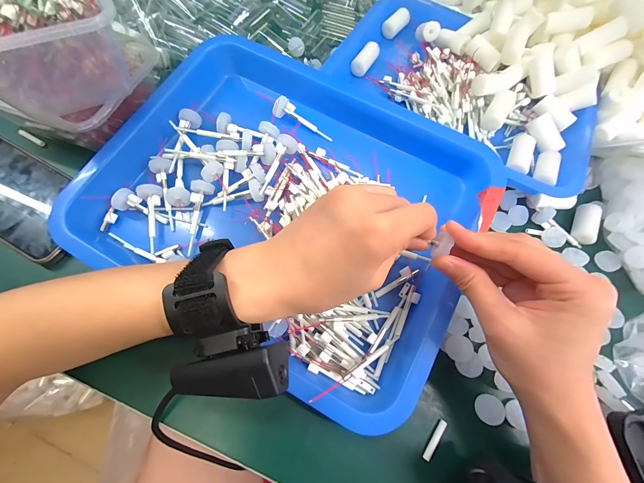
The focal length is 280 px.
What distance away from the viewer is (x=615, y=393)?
226 mm

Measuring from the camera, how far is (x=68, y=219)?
0.787 feet

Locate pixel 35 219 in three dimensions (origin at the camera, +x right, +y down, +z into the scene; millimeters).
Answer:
(-257, -20, 251)

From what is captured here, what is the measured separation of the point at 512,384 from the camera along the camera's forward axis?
173 millimetres

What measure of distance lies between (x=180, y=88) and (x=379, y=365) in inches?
12.70

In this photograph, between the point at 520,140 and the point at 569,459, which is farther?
the point at 520,140

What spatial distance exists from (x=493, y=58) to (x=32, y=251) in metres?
0.497

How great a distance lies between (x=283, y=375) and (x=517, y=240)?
0.543ft

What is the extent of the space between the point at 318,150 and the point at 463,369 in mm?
237

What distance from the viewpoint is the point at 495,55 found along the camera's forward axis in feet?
1.025

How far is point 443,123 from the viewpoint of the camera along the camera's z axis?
0.992 ft

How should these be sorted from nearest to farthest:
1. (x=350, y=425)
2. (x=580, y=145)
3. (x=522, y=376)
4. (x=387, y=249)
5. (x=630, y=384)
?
(x=387, y=249) → (x=522, y=376) → (x=350, y=425) → (x=630, y=384) → (x=580, y=145)

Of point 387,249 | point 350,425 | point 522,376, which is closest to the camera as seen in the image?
point 387,249

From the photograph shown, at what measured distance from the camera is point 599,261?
284 millimetres

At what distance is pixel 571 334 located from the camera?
0.497 feet

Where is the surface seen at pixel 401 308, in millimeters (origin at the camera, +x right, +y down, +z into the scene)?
(68, 58, 241)

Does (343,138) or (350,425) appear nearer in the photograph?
(350,425)

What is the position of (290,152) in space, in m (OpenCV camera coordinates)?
(-0.031, -0.087, 0.272)

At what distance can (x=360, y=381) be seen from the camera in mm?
218

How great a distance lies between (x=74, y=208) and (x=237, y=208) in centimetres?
13.5

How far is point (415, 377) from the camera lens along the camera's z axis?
0.671ft

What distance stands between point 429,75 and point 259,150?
20.9 cm
